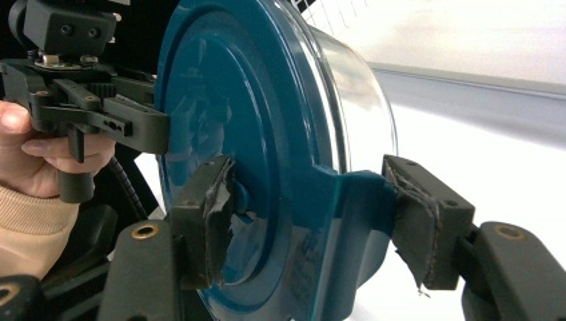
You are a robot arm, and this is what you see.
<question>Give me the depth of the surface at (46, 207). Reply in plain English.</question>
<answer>Roughly 24.9cm from the viewpoint.</answer>
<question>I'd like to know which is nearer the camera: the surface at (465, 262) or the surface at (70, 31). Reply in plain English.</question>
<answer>Looks like the surface at (465, 262).</answer>
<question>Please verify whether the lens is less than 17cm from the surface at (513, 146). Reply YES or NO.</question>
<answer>NO</answer>
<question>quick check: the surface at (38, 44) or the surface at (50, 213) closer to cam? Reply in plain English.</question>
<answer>The surface at (38, 44) is closer to the camera.</answer>
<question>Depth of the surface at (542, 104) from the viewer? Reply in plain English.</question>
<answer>Close to 22.4cm.</answer>
